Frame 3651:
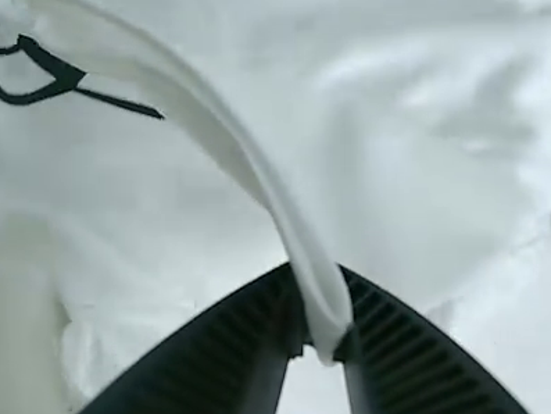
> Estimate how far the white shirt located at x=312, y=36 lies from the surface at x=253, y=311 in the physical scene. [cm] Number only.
12.2
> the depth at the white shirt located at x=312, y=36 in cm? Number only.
21.1
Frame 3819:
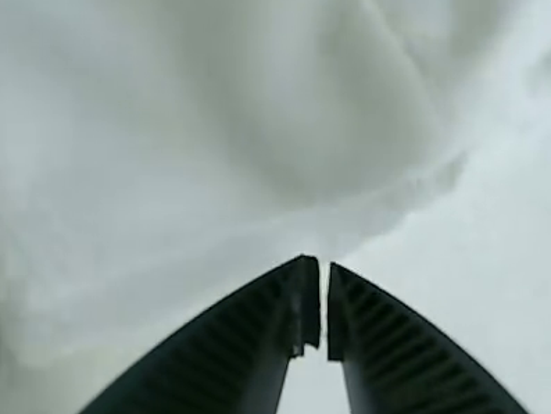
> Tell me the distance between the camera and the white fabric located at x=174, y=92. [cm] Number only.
13.5
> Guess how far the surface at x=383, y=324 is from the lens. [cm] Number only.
10.9
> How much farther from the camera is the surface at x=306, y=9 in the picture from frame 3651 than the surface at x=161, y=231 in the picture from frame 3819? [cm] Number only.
6.4
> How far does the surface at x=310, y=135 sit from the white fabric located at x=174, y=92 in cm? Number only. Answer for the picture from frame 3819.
3.0
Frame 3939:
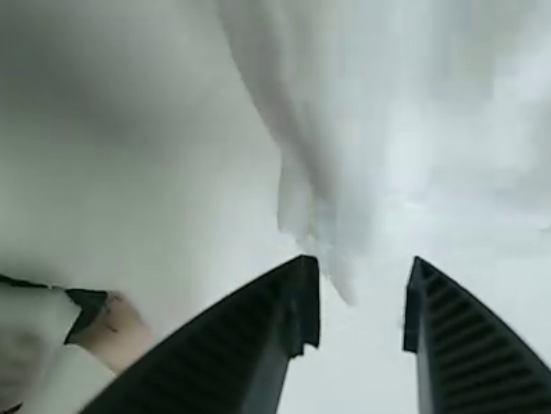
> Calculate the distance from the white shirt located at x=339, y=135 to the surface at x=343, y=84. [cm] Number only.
1.3
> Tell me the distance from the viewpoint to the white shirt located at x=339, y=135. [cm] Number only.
15.5
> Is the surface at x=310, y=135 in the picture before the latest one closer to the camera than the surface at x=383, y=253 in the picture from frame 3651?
Yep.
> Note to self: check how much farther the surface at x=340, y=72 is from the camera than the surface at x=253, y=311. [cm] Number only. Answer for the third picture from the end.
9.3
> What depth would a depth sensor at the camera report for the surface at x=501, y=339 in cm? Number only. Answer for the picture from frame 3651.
23.9
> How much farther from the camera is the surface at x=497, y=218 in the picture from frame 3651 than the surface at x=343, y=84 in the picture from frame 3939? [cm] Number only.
6.3
